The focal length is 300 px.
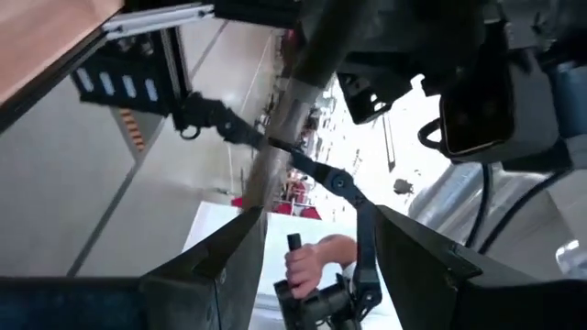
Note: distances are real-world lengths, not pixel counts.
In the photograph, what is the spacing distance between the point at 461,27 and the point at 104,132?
185.0 cm

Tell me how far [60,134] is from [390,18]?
5.256 ft

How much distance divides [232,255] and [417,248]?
45 millimetres

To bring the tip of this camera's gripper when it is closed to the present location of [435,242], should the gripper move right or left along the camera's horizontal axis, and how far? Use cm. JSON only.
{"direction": "right", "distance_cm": 2.5}

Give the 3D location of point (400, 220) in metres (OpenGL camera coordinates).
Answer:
(0.032, -0.016, -0.090)

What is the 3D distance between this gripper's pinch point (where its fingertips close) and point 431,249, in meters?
0.045

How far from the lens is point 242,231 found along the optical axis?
0.264 ft

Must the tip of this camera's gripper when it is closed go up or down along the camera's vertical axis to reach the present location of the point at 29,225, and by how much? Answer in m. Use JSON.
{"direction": "down", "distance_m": 0.227}

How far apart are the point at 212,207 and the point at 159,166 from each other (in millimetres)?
1280

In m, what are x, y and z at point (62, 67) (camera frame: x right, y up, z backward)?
(-0.258, 0.111, -0.325)

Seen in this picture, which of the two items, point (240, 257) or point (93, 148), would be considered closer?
point (240, 257)

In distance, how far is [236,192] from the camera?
487.2 cm

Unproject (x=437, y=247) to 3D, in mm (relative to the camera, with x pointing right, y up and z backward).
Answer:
(34, -20, -71)

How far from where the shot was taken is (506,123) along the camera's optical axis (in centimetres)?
15.7

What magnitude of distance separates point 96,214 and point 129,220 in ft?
1.229

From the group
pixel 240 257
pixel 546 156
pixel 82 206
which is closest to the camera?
pixel 240 257

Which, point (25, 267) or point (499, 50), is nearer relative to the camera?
point (499, 50)

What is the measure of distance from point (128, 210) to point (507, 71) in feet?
7.275

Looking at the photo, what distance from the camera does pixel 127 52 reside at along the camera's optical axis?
51.7cm

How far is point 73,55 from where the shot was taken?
33.7 centimetres

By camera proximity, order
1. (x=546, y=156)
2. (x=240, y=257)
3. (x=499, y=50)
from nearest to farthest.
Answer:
(x=240, y=257) → (x=499, y=50) → (x=546, y=156)

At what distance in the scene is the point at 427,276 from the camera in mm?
70

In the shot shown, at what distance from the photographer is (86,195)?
5.066 ft

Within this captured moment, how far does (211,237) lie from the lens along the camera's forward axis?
3.00 inches

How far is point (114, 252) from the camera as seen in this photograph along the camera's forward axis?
187.2 centimetres

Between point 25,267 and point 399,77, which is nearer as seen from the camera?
point 399,77

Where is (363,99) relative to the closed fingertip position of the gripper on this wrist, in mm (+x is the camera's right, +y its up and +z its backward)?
(43, 72, -123)
